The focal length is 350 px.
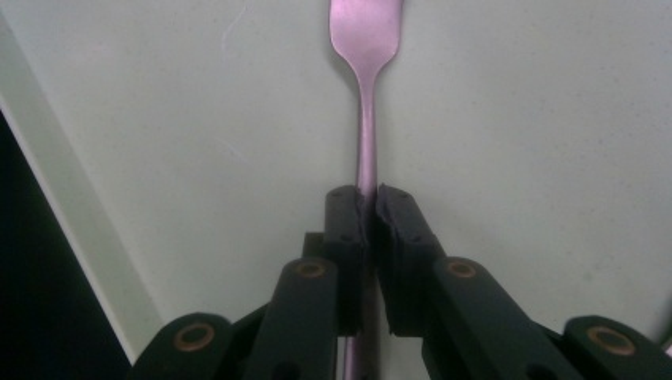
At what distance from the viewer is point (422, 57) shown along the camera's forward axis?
0.373 ft

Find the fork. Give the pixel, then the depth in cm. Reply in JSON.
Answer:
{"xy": [365, 119], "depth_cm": 11.4}

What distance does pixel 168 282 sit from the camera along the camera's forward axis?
127 mm

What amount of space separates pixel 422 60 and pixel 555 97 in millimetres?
43

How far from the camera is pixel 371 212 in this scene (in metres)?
0.093

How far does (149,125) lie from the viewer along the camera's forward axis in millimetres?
130

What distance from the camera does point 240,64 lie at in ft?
0.408

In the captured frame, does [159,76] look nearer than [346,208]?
No

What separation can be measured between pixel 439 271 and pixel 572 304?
0.210ft

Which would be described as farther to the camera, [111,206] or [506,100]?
[111,206]

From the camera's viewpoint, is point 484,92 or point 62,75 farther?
point 62,75

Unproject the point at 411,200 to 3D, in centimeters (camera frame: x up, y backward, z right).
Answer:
(-0.3, -10.4, 2.3)

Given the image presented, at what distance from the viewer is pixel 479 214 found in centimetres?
11.0

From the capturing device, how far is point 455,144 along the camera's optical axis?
0.366ft

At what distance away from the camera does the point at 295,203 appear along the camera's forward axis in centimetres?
12.0

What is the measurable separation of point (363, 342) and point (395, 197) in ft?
0.130

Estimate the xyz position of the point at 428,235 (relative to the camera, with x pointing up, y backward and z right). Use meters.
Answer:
(-0.010, -0.077, 0.021)

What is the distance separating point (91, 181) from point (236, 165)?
0.060 metres
